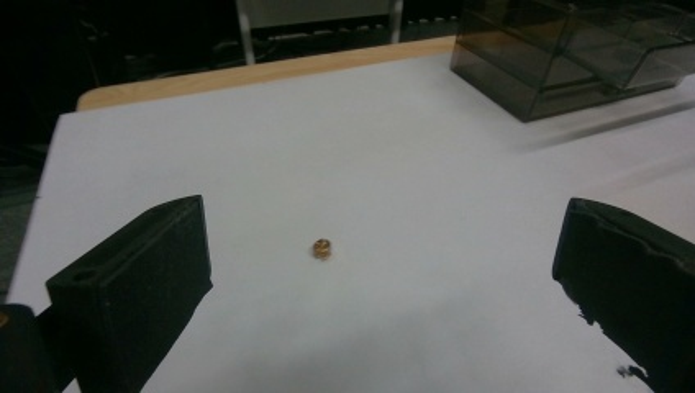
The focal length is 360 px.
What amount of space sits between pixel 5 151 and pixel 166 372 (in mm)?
1360

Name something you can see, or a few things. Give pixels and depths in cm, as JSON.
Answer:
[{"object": "small brass-coloured nut", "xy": [322, 248], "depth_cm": 23.2}]

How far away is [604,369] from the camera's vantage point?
186mm

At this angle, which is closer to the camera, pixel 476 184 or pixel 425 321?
pixel 425 321

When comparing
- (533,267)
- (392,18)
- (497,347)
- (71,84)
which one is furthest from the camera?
(392,18)

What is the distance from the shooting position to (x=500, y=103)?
376 millimetres

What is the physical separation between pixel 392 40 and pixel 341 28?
1.607 feet

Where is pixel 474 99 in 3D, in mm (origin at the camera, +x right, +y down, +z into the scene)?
(139, -108, 390)

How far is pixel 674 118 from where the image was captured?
1.215ft

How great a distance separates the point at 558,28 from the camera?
0.29 meters

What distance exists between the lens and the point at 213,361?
0.610 ft

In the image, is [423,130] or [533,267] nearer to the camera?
[533,267]

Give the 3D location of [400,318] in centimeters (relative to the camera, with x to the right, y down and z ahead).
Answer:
(3.1, 7.0, 20.5)

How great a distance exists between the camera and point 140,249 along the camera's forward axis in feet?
0.21

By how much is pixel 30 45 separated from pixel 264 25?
0.91 meters

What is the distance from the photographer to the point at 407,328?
201 mm

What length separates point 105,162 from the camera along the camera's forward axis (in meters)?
0.31

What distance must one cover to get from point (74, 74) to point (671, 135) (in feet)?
4.88
